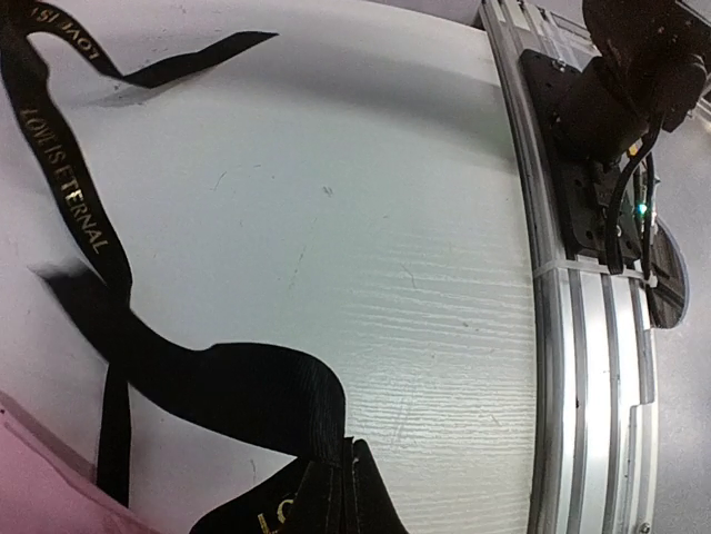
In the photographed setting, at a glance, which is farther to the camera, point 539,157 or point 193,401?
point 539,157

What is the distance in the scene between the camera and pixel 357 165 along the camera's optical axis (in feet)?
0.73

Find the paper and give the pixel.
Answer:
(33,490)

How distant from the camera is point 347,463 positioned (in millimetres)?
80

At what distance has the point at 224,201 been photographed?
202 millimetres

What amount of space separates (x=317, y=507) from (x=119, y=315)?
0.512 ft

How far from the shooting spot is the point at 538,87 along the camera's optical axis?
0.26 metres

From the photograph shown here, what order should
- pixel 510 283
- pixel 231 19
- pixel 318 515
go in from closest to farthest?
pixel 318 515, pixel 510 283, pixel 231 19

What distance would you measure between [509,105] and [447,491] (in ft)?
0.90

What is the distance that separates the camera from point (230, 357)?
17.2cm

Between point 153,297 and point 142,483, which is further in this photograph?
point 153,297

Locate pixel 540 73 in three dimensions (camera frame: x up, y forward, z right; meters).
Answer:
(0.157, 0.265, 0.164)

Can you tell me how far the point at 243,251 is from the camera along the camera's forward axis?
19.3 centimetres

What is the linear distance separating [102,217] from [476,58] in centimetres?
31.4

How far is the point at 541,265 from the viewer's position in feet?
0.70

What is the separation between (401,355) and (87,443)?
168 millimetres

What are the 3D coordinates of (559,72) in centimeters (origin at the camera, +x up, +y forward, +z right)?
(16.7, 27.2, 19.0)

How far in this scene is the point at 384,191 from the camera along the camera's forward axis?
219mm
